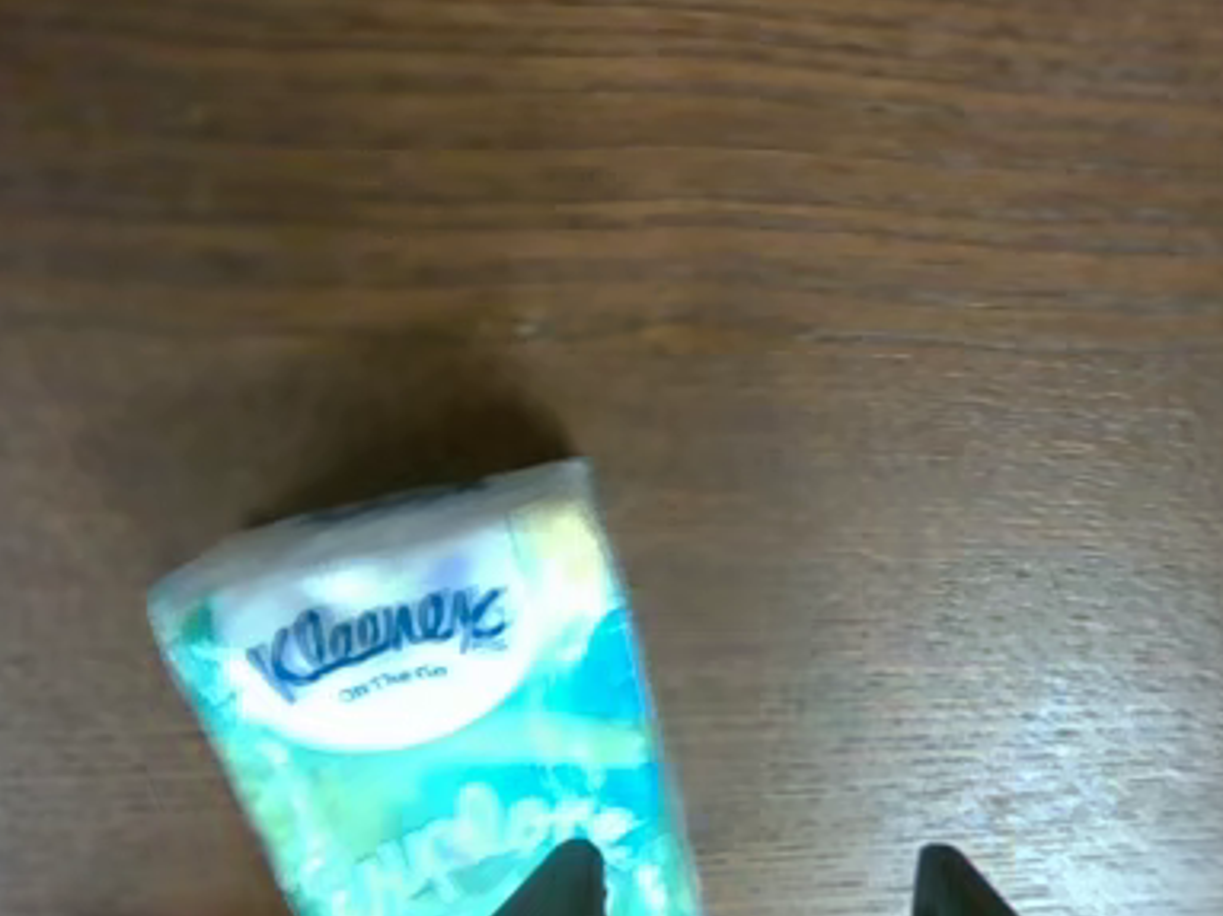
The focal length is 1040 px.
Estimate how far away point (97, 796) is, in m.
0.153
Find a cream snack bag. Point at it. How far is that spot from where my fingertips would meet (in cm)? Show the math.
Where the fingertips would meet: pixel (748, 896), depth ~ 9.5 cm
Cream snack bag: pixel (400, 652), depth ~ 12.1 cm
Ahead = object depth - fingertip depth = 12.1 - 9.5 = 2.6 cm
Right of the fingertips ~ -4.1 cm
Down from the fingertips ~ -1.9 cm
Straight-line distance = sqrt(ahead**2 + right**2 + down**2) = sqrt(2.6**2 + (-4.1)**2 + (-1.9)**2) = 5.2 cm
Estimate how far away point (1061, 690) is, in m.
0.173
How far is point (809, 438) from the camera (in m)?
0.154
